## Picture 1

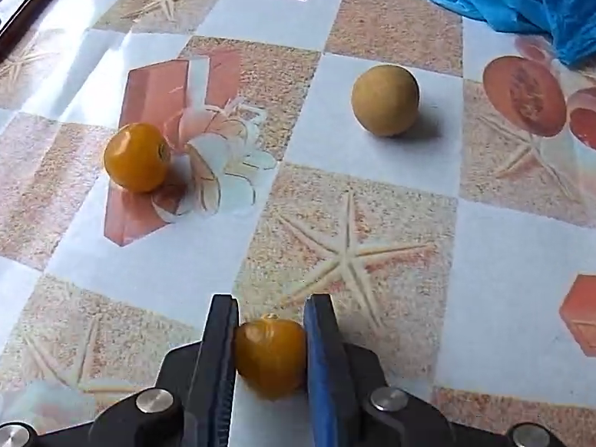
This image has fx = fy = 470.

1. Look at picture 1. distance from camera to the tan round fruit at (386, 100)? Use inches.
approximately 6.2 inches
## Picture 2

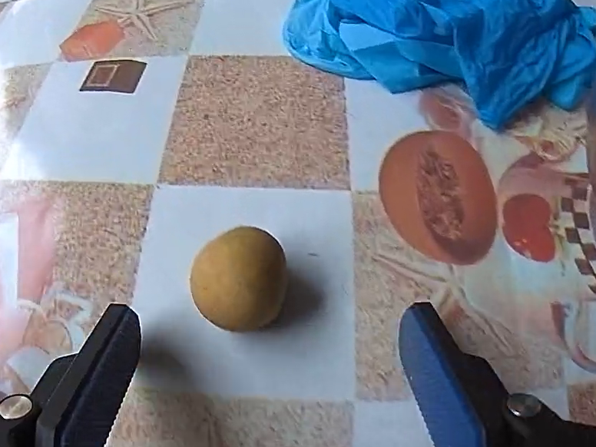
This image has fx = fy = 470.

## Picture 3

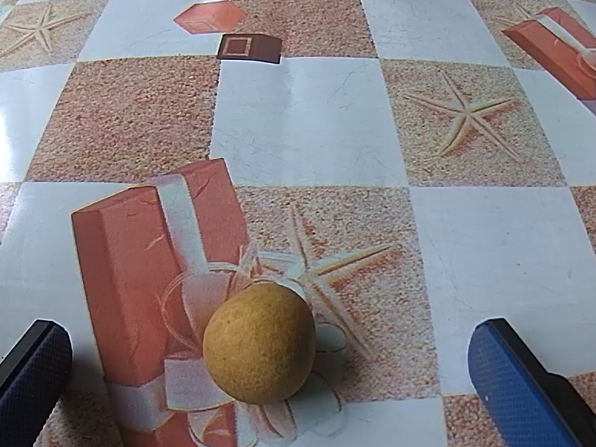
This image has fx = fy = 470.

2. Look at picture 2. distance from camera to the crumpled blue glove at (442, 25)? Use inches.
approximately 5.9 inches
